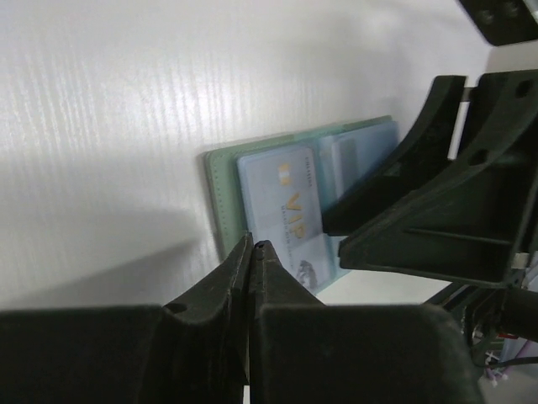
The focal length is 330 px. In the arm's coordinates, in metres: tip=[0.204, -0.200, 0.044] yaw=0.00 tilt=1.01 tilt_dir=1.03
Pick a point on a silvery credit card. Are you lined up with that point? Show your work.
Silvery credit card: at (282, 202)
Where the gripper would land, going straight down: (225, 239)
Gap right in the picture ≈ 0.036 m
Gap up in the picture ≈ 0.019 m
Picture right, in the arm's axes = (cos(yaw), sin(yaw)) = (cos(0.00), sin(0.00)) = (1.000, 0.000)
Picture up, in the arm's axes = (-sin(yaw), cos(yaw)) = (0.000, 1.000)
Move = gap right × picture right + gap up × picture up = 0.036 × (1.000, 0.000) + 0.019 × (0.000, 1.000) = (0.036, 0.019) m
New position = tip + move = (0.204, -0.200) + (0.036, 0.019) = (0.240, -0.181) m
Length of the move = √(0.036² + 0.019²) = 0.041 m
Lined up (within 0.02 m)? 0.041 ≥ 0.02, so no
